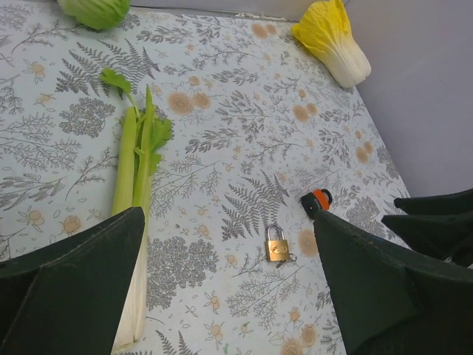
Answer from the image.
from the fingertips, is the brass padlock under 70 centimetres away yes
